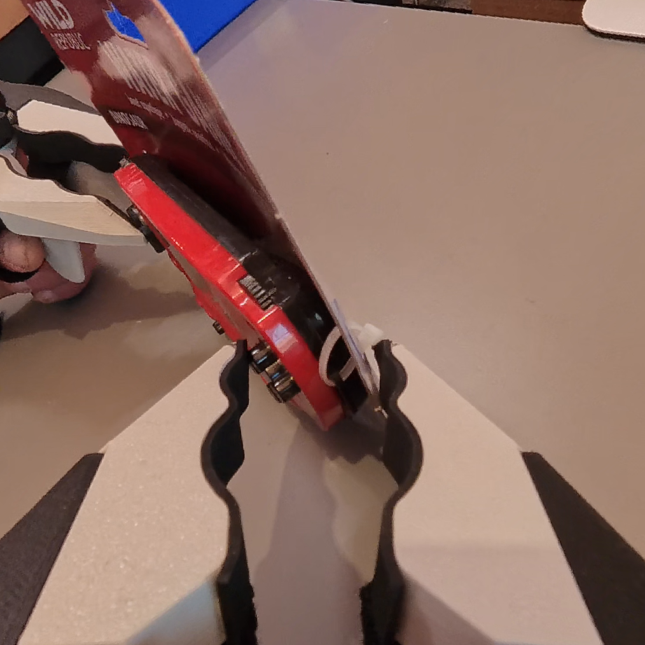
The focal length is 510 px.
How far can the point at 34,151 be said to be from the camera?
27.6cm

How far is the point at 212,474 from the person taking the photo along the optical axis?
85mm

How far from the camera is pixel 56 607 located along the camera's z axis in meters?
0.060

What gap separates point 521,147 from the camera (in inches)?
10.25

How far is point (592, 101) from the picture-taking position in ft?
0.851

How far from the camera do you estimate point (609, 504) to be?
14.6cm

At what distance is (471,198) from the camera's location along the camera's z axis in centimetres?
25.2

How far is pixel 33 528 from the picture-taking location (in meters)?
0.072

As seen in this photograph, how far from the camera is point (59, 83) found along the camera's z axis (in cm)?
69.0
